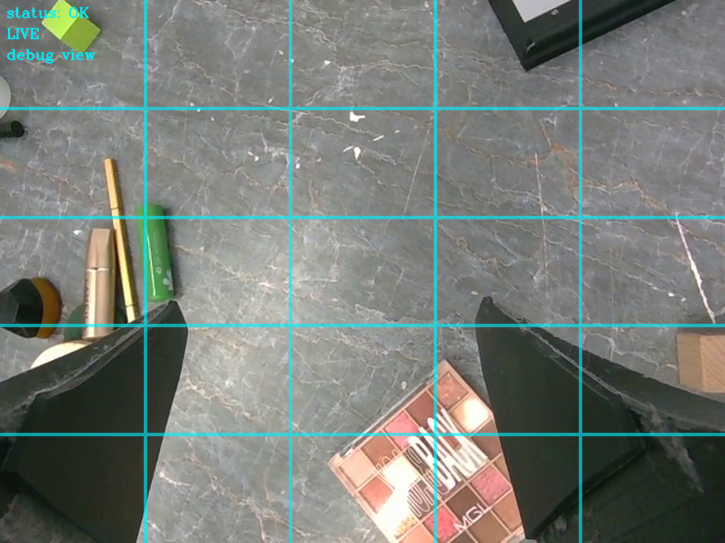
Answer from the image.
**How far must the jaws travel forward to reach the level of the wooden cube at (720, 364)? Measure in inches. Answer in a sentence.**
Only counting the approach direction, the wooden cube at (720, 364) is forward of the fingertip plane by 1.9 inches.

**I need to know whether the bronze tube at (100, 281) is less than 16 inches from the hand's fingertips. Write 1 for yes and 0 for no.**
1

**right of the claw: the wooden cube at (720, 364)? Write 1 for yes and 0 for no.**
1

